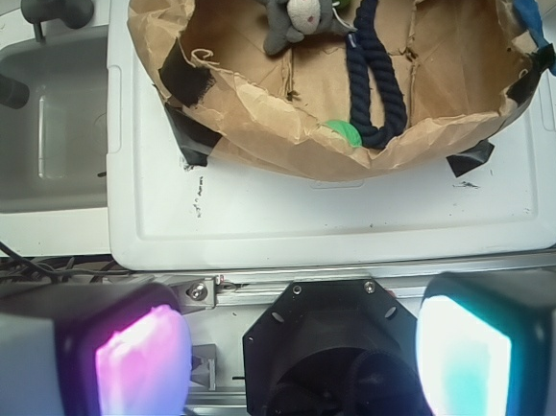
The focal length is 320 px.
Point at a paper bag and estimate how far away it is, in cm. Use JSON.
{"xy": [468, 68], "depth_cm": 27.4}
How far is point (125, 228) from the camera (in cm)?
28.1
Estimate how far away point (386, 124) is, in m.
0.268
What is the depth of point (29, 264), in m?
0.290
